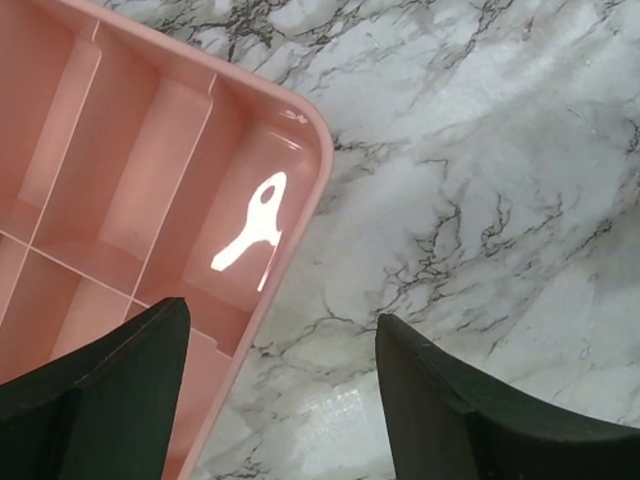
Query: How far away from the viewer does the surface at 371,391 sit? No need to be exact.
Result: About 30 cm.
Query: Estimate how far from the lens the surface at 289,0 is. No need to be exact.
Result: About 29 cm.
Query: Report the depth value at the surface at 173,360. No need to be exact.
Result: About 14 cm.
Query: Please report the distance between the lens and the surface at 292,314. No need to be exact.
Result: About 30 cm.
Query: Distance from camera to the surface at 469,337: does it exceed 20 cm?
Result: Yes.
Query: Looking at this photo, what's the depth of the surface at 252,387? No need to be exact.
Result: About 31 cm.
Query: Kindly provide the distance between the surface at 173,360 and the surface at 252,387. No need to be exact.
Result: About 18 cm.
